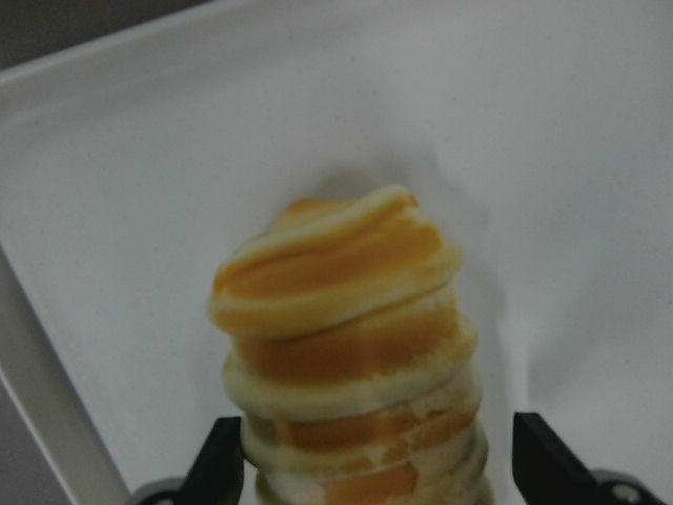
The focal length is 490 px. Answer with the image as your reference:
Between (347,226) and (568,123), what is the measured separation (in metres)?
0.071

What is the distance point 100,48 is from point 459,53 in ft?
0.303

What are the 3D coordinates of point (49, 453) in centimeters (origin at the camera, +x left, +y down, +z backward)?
(8.9, 6.2, -15.1)

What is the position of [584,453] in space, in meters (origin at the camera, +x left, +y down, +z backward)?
(-0.084, 0.069, -0.167)

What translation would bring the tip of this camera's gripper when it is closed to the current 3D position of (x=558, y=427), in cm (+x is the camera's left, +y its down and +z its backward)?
(-6.2, 0.1, -0.3)

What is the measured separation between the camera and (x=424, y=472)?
12.1 centimetres

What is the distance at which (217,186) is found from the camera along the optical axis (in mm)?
137

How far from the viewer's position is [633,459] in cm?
16.8

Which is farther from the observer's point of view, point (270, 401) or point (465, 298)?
point (465, 298)

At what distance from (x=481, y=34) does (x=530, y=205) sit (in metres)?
0.049

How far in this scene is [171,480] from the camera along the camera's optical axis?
0.540ft

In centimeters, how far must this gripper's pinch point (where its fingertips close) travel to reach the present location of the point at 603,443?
7.9

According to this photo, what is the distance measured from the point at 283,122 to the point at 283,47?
1.9 centimetres

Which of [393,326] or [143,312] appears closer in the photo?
[393,326]

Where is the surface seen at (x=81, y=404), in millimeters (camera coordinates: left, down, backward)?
(82, 49, -156)

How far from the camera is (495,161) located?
137 mm

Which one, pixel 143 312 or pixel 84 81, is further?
pixel 143 312

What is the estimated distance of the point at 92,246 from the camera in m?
0.141

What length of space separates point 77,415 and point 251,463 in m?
0.070

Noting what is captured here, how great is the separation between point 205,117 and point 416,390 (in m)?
0.089

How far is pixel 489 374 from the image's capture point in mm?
157

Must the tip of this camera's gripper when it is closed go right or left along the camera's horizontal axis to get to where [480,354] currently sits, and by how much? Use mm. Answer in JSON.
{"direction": "right", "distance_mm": 33}

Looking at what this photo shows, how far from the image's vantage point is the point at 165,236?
0.463 ft

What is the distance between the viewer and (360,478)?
11.7 cm
